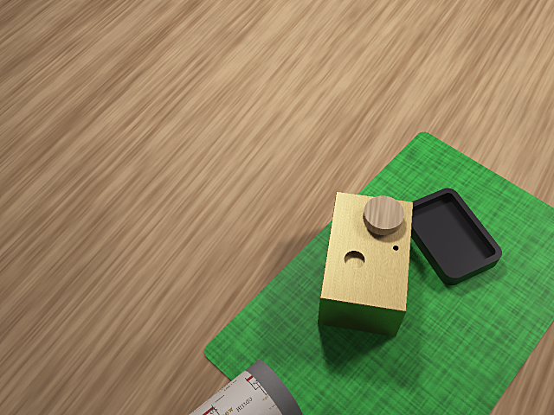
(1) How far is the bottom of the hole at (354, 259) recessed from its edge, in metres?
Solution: 0.006
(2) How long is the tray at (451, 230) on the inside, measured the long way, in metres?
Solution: 0.082
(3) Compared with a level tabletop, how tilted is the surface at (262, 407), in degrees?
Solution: 18
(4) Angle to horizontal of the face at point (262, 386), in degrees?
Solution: 6
